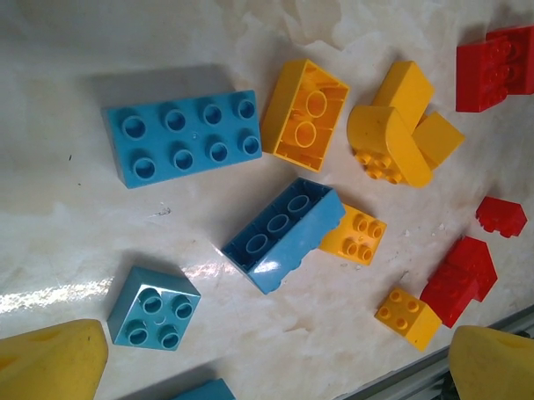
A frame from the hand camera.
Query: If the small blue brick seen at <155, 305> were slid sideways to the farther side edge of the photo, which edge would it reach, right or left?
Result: right
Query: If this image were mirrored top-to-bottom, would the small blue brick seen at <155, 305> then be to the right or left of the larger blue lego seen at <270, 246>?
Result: left
